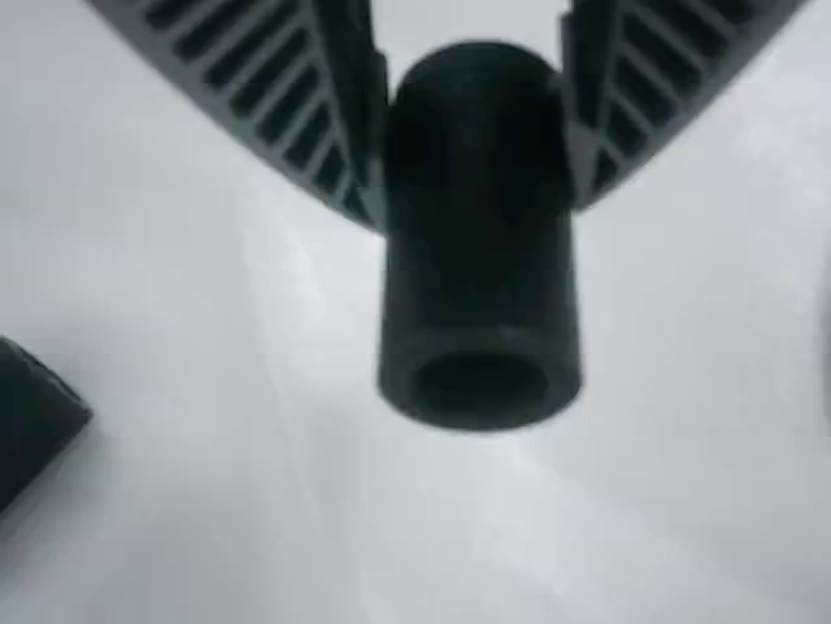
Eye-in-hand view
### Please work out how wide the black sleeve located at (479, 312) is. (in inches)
1.4 in

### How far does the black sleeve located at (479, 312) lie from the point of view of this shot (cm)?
10.2 cm

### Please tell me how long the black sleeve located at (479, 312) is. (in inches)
3.2 in

